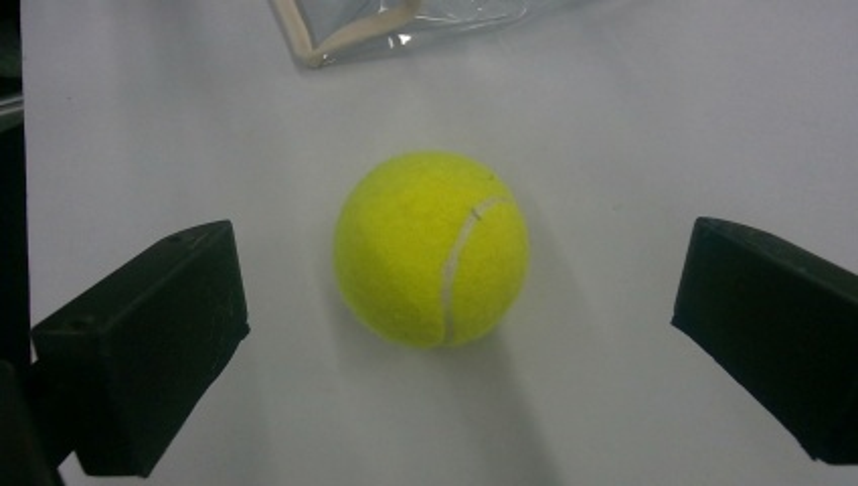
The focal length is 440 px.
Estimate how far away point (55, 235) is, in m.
0.191
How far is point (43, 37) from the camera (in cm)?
24.2
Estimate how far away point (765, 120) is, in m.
0.221
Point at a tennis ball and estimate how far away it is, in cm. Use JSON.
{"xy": [430, 237], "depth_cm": 12.2}
